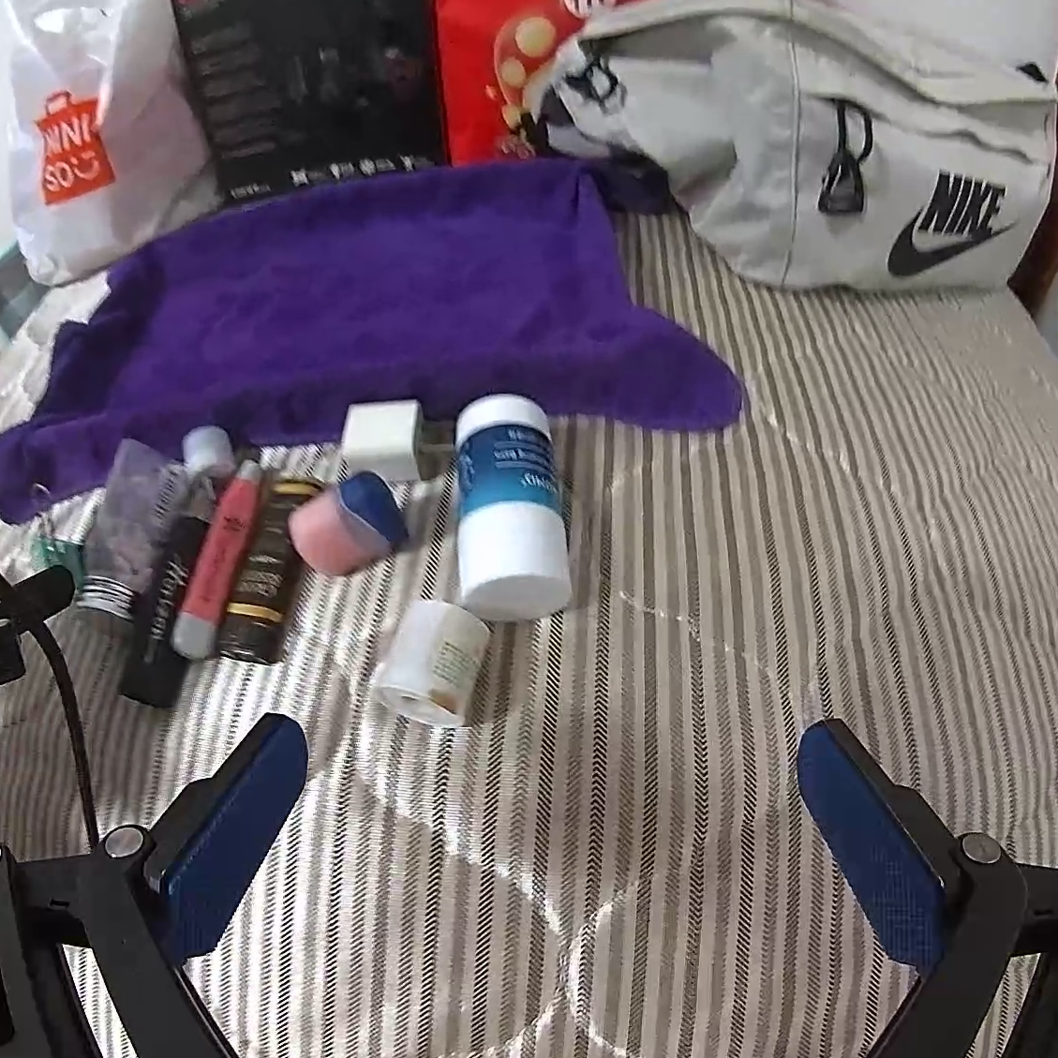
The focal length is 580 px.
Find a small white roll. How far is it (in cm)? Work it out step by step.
Pixel: (432, 664)
Edges: (387, 648), (477, 676)
Span in the image = sqrt((477 - 387)^2 + (676 - 648)^2) = 94 px
Actual span ≈ 2.8 cm
Depth = focal length * actual span / span in the image = 580 * 2.8 / 94 = 17.3 cm
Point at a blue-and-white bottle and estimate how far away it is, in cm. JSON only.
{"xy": [512, 508], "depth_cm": 18.2}
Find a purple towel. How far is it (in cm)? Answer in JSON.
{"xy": [374, 320], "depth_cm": 27.8}
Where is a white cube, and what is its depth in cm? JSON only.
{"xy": [383, 439], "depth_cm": 21.0}
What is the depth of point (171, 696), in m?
0.180
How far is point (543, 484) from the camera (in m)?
0.192
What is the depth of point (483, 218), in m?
0.327
